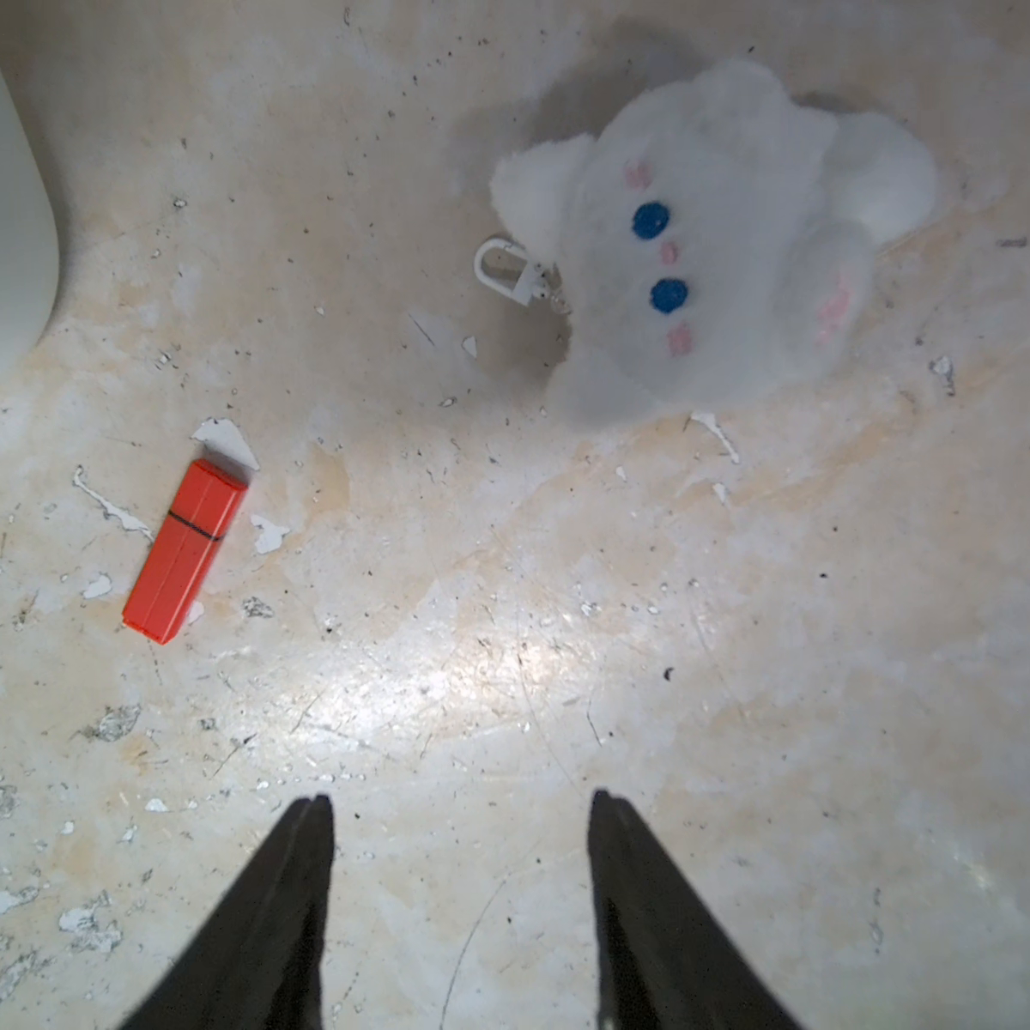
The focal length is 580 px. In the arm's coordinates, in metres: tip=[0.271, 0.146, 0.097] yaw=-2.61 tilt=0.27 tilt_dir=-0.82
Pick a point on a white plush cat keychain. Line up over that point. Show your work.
White plush cat keychain: at (711, 258)
Where the gripper would land: (453, 618)
Error right in the picture ≈ 0.053 m
Error up in the picture ≈ 0.093 m
Picture right, in the arm's axes = (cos(yaw), sin(yaw)) = (cos(-2.61), sin(-2.61)) = (-0.862, -0.507)
Picture up, in the arm's axes = (-sin(yaw), cos(yaw)) = (0.507, -0.862)
Move = error right × picture right + error up × picture up = 0.053 × (-0.862, -0.507) + 0.093 × (0.507, -0.862) = (0.001, -0.107) m
Goal = tip + move = (0.271, 0.146) + (0.001, -0.107) = (0.272, 0.039) m
Length of the move = √(0.001² + (-0.107)²) = 0.107 m
Already lined up (within 0.02 m)? 0.107 ≥ 0.02, so no
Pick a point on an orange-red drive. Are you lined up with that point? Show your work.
Orange-red drive: at (186, 553)
Where the gripper would land: (453, 618)
Error right in the picture ≈ -0.080 m
Error up in the picture ≈ 0.022 m
Picture right, in the arm's axes = (cos(yaw), sin(yaw)) = (cos(-2.61), sin(-2.61)) = (-0.862, -0.507)
Picture up, in the arm's axes = (-sin(yaw), cos(yaw)) = (0.507, -0.862)
Move = error right × picture right + error up × picture up = -0.080 × (-0.862, -0.507) + 0.022 × (0.507, -0.862) = (0.080, 0.022) m
Goal = tip + move = (0.271, 0.146) + (0.080, 0.022) = (0.351, 0.168) m
Length of the move = √(0.080² + 0.022²) = 0.083 m
Lined up (within 0.02 m)? 0.083 ≥ 0.02, so no
